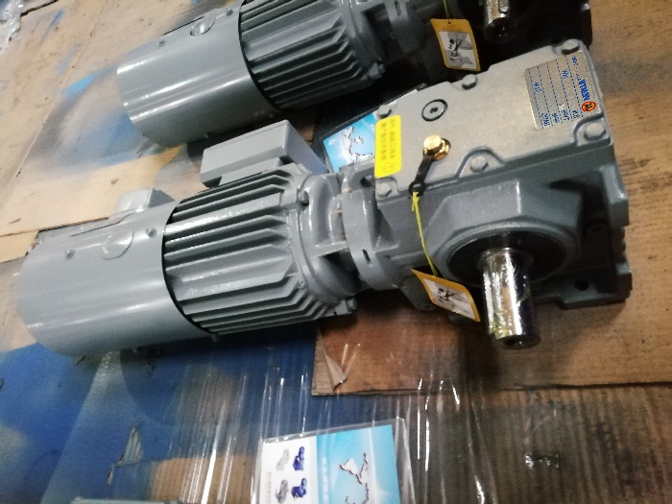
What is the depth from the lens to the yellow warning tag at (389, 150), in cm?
50.3
